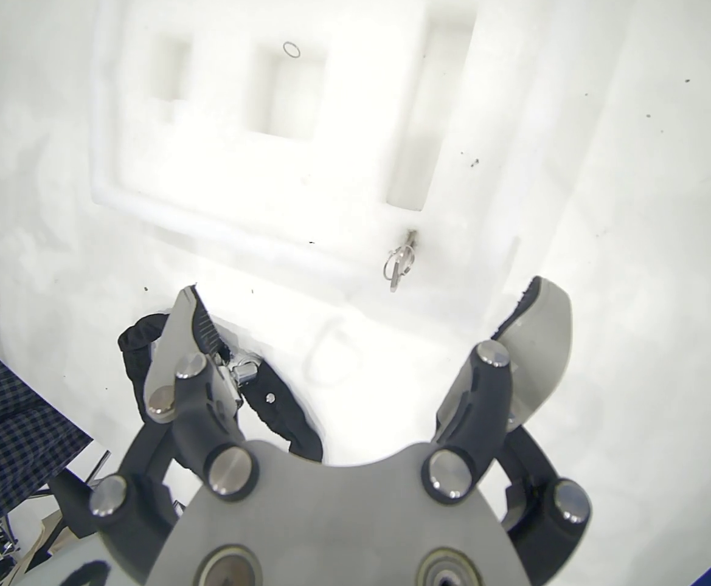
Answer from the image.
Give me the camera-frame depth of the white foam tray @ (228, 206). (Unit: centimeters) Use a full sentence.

From where the picture was taken, the white foam tray @ (228, 206) is about 18.7 centimeters away.

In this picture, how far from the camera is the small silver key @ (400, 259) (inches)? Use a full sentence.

The small silver key @ (400, 259) has a depth from the camera of 6.2 inches.

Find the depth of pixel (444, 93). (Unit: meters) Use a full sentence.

The distance between the lens and pixel (444, 93) is 0.136 meters.

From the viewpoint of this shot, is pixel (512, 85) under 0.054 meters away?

nope

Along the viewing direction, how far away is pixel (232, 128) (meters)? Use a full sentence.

The camera is separated from pixel (232, 128) by 0.174 meters.

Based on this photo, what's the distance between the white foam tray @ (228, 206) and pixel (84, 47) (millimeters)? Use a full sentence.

The distance from the white foam tray @ (228, 206) to pixel (84, 47) is 246 millimeters.

